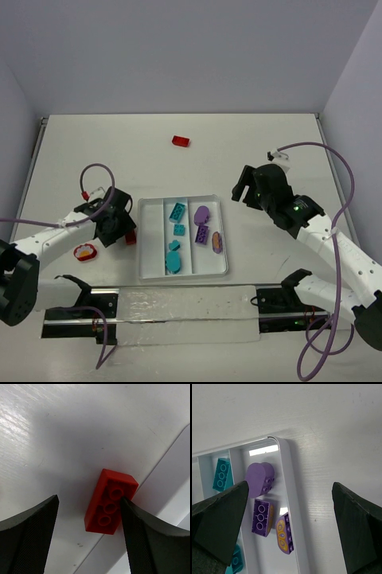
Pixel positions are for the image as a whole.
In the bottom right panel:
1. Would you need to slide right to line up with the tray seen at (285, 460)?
No.
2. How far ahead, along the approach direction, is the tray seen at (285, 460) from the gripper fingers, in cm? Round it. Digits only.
11
